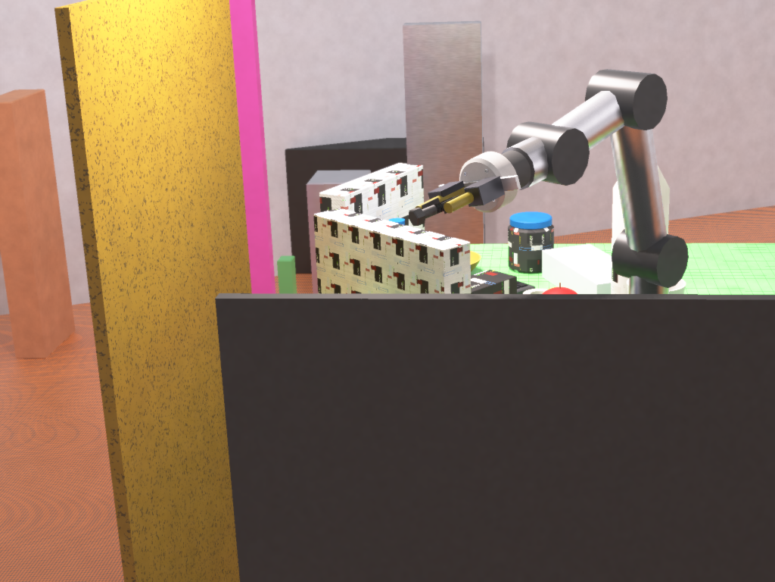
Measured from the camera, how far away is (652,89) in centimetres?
156.7

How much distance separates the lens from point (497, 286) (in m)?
1.987

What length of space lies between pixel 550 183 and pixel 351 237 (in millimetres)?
3782

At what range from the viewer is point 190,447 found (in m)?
2.131

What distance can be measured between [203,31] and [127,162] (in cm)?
49.6

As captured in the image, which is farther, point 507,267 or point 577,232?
point 577,232

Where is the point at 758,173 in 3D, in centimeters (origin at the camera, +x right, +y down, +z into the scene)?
(183.3, -57.7, 591.2)

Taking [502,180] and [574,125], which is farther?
[574,125]

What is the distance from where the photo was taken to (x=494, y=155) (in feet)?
4.800

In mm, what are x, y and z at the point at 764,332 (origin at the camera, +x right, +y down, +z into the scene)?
(451, 49, 1433)

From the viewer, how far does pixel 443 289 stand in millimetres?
1716

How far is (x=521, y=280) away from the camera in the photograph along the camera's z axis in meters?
2.230

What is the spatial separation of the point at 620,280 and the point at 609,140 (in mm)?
3768

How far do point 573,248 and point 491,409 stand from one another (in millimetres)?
790

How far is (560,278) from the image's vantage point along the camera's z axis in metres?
2.165

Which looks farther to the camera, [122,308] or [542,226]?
[542,226]

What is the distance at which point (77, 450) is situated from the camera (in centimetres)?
358.6

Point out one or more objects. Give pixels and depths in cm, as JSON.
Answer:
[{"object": "jar", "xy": [529, 241], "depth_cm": 224.3}]
